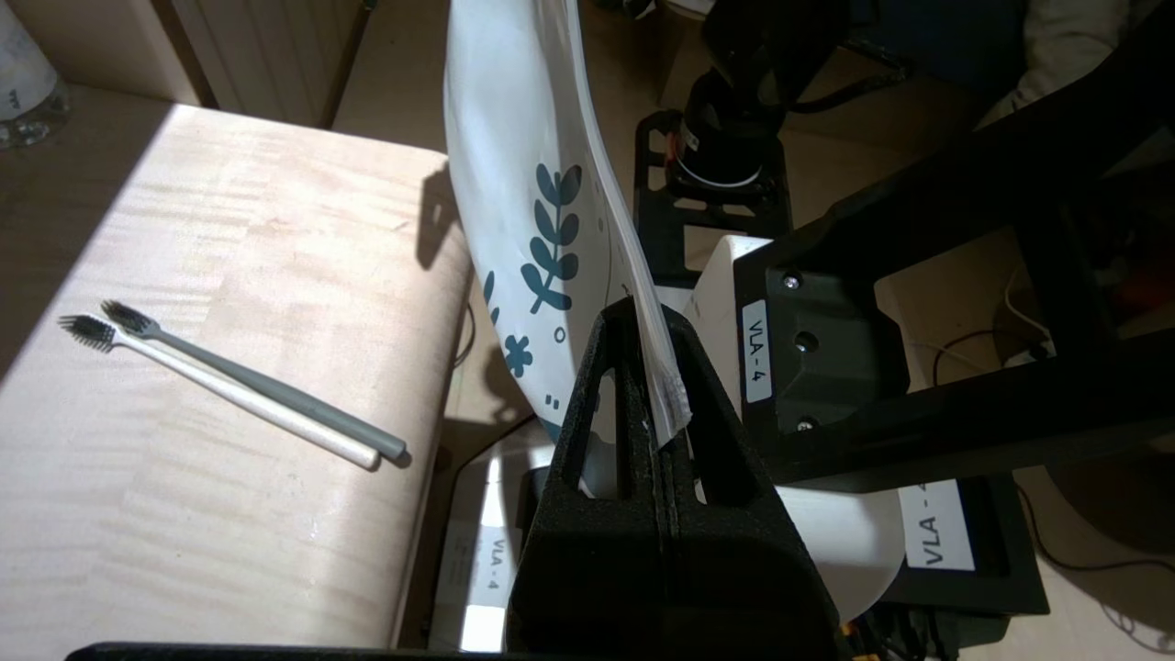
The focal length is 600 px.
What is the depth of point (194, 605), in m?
0.268
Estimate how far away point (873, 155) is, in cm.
161.7
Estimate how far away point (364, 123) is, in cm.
137.4
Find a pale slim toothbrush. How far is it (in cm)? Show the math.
Position in the image: (92, 331)
Edge pixels: (60, 317), (378, 458)
Size in pixels = sqrt((378 - 60)^2 + (458 - 317)^2) = 348 px
Physical size ≈ 17.9 cm
Distance from the camera = focal length * physical size / size in pixels = 600 * 17.9 / 348 = 30.9 cm
